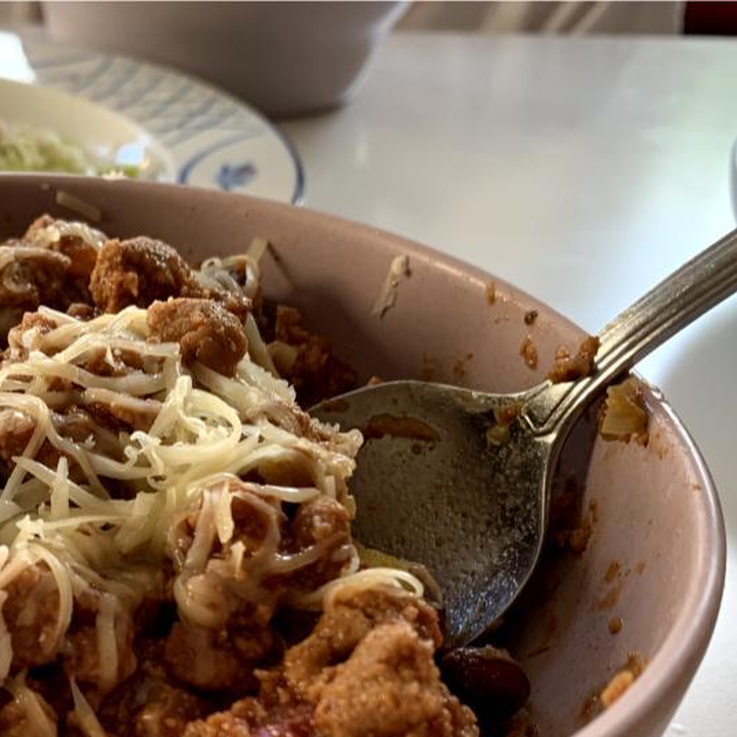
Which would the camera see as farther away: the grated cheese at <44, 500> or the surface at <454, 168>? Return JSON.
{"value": "surface at <454, 168>"}
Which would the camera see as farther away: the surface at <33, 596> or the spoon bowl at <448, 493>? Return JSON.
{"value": "spoon bowl at <448, 493>"}
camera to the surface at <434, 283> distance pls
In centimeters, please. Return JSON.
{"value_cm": 28.7}
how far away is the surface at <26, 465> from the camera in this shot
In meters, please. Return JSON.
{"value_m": 0.249}
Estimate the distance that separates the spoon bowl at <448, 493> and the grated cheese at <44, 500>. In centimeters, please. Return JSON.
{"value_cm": 6.1}
